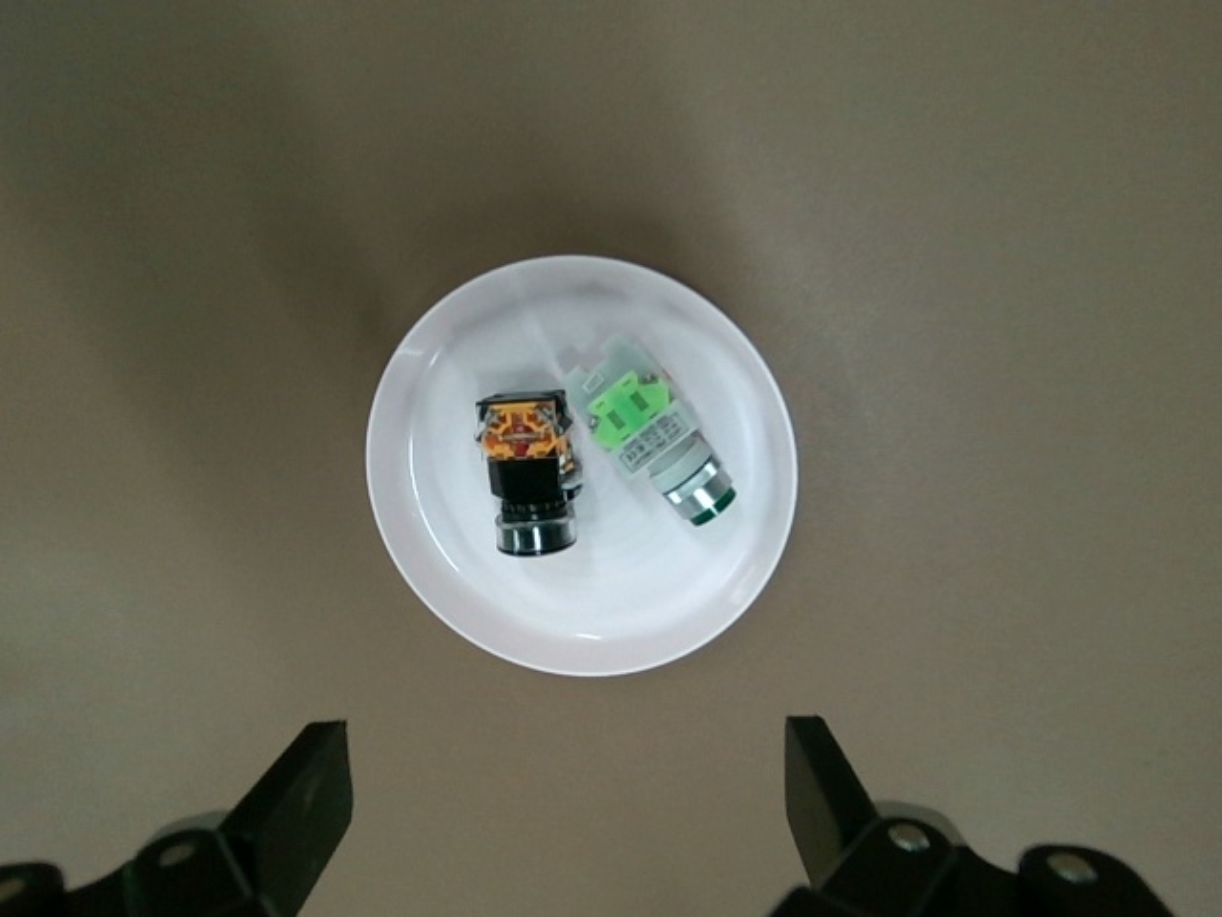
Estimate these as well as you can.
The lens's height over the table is 31.3 cm.
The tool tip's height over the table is 17.2 cm.
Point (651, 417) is 2.8 cm above the table.
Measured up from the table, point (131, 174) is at 0.0 cm.
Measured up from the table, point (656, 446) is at 2.9 cm.
